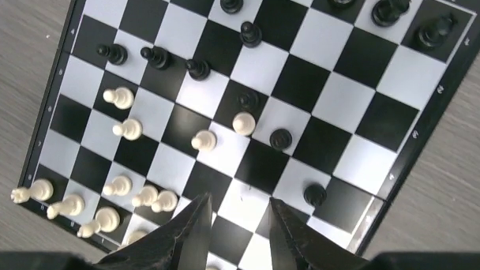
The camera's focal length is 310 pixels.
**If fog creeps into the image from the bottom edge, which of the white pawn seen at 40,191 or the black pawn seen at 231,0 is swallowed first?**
the white pawn

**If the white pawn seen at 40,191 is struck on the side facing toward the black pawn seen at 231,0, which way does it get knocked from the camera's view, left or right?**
left

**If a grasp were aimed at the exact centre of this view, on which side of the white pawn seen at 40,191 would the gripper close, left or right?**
right

